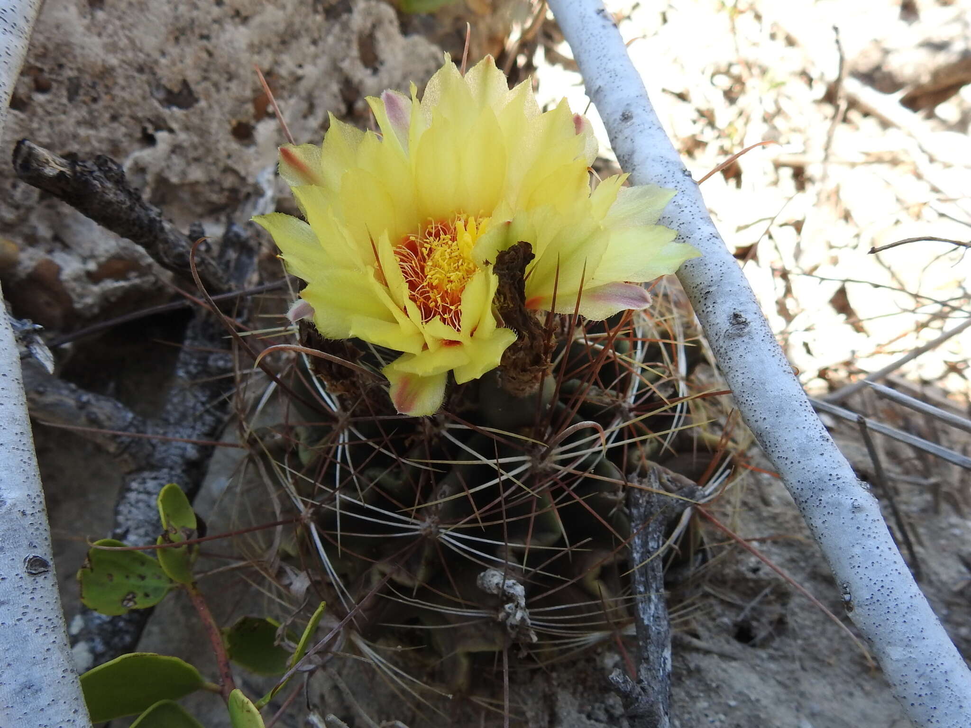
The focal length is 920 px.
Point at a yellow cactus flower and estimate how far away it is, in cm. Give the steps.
Location: (456, 227)
Edge pixels: (278, 243), (670, 196)
Apparent size = √((670 - 278)² + (243 - 196)²) = 395 px
Physical size ≈ 6.5 cm
Distance = focal length · physical size / apparent size = 920 · 6.5 / 395 = 15.1 cm
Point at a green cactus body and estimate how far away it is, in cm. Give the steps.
Location: (483, 497)
Edge pixels: (320, 578), (670, 410)
Apparent size = √((670 - 320)² + (578 - 410)²) = 388 px
Physical size ≈ 7.5 cm
Distance = focal length · physical size / apparent size = 920 · 7.5 / 388 = 17.8 cm
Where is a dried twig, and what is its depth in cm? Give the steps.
Location: (165, 455)
Edge pixels: (91, 665), (243, 234)
Apparent size = √((243 - 91)² + (665 - 234)²) = 457 px
Physical size ≈ 10.7 cm
Distance = focal length · physical size / apparent size = 920 · 10.7 / 457 = 21.5 cm
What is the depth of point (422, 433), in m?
0.17
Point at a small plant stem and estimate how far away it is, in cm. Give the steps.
Location: (214, 640)
Edge pixels: (193, 581), (228, 701)
Apparent size = √((228 - 193)² + (701 - 581)²) = 125 px
Physical size ≈ 2.5 cm
Distance = focal length · physical size / apparent size = 920 · 2.5 / 125 = 18.4 cm
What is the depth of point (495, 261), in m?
0.14
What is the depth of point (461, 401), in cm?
17.3
